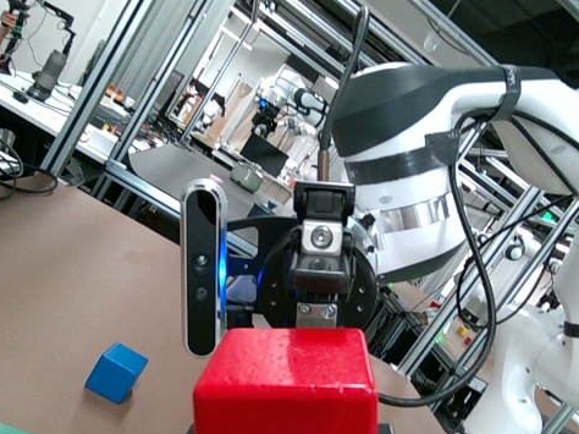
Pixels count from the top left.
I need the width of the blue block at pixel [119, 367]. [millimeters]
53 mm

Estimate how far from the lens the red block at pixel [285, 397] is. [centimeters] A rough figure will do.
12 cm

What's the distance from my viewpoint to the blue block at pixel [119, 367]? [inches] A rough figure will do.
24 in

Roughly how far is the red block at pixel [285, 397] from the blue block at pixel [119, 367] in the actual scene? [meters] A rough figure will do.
0.54 m

